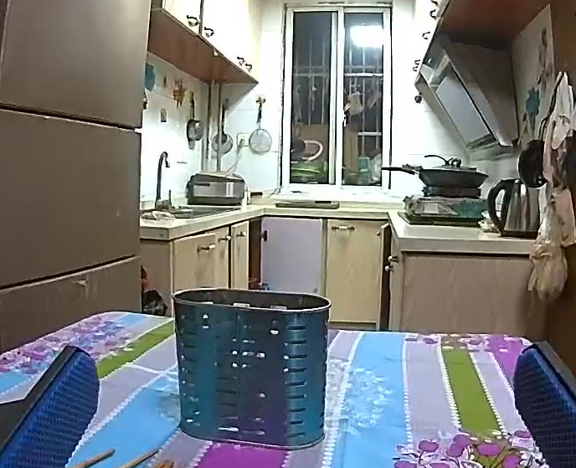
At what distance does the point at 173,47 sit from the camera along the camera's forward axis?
2556mm

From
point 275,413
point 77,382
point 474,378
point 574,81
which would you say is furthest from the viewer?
point 574,81

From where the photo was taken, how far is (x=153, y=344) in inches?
30.13

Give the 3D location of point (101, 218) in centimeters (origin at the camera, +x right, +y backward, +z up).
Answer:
(-45.9, -121.6, 3.5)

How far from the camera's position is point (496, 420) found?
1.645 ft

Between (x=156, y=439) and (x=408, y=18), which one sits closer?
(x=156, y=439)

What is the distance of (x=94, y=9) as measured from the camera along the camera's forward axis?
1078 mm

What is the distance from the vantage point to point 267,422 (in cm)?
46.5

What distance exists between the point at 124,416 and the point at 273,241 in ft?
8.906

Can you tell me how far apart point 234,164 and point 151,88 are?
1.015 meters

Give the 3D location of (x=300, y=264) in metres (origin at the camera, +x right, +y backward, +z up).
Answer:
(0.080, -3.200, -0.192)

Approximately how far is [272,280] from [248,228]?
497 mm

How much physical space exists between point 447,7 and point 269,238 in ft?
6.058

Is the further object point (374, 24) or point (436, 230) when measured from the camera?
point (374, 24)

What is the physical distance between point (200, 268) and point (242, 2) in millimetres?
1820

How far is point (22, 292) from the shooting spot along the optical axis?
94.9 cm

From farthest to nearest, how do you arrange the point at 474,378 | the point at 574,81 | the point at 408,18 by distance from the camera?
the point at 408,18 > the point at 574,81 > the point at 474,378

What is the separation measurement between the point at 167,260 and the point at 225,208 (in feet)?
4.066

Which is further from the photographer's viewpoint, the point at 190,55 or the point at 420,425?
the point at 190,55

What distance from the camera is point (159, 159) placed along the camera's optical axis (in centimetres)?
275.1

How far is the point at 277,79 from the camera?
358.5 cm

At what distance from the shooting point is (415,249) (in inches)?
65.28

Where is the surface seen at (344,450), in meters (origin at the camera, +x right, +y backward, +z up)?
(0.052, -0.459, -0.206)
